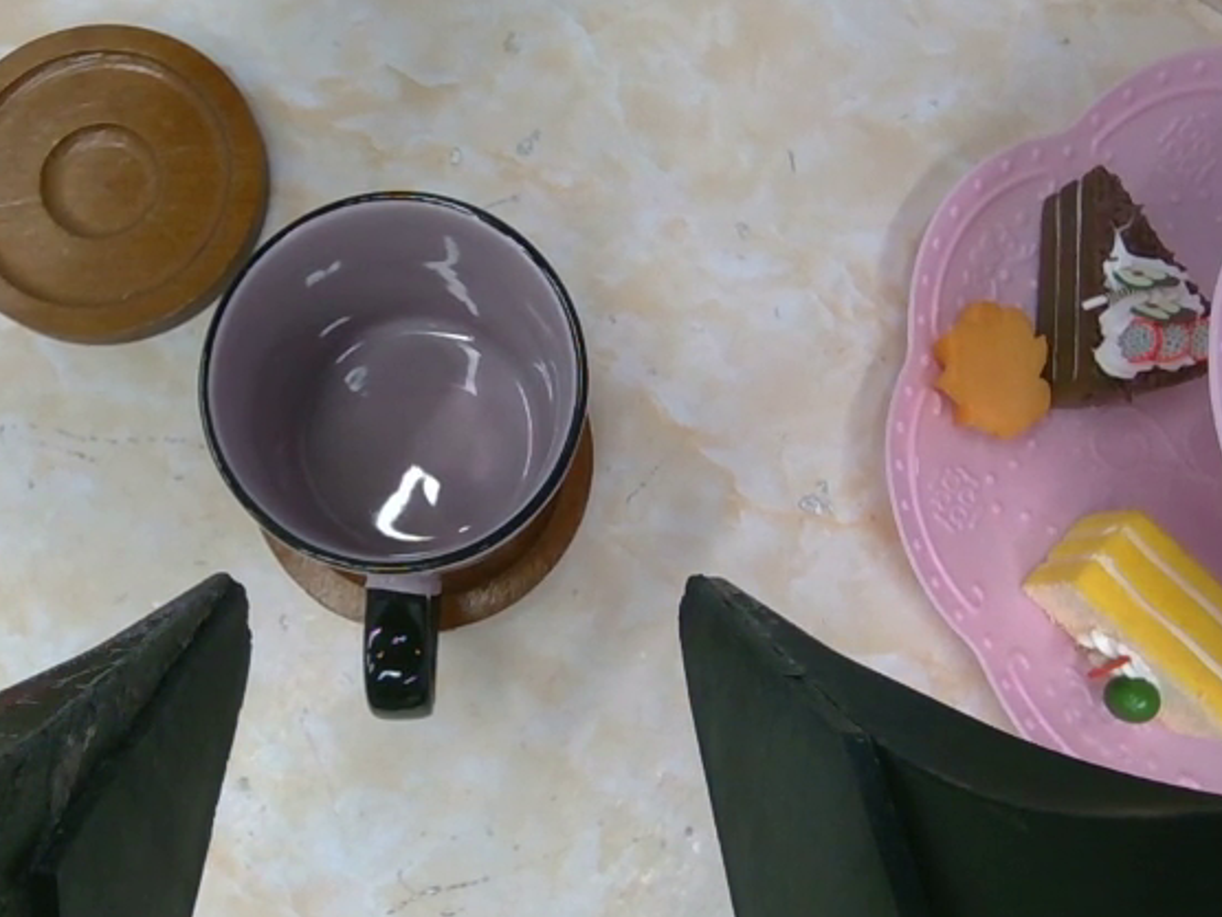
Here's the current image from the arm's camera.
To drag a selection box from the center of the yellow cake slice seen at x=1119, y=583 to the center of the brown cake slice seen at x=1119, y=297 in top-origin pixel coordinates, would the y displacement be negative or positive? negative
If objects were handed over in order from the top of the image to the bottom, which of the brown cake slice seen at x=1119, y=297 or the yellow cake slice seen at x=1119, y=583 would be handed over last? the yellow cake slice
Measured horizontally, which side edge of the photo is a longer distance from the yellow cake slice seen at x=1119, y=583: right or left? left
